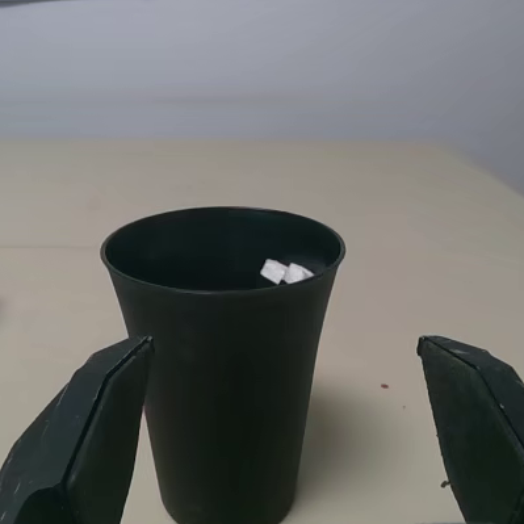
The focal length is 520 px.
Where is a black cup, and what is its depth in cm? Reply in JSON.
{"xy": [237, 336], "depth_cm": 16.7}
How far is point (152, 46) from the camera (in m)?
1.194
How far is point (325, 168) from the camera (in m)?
0.807
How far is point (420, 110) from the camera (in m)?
1.210
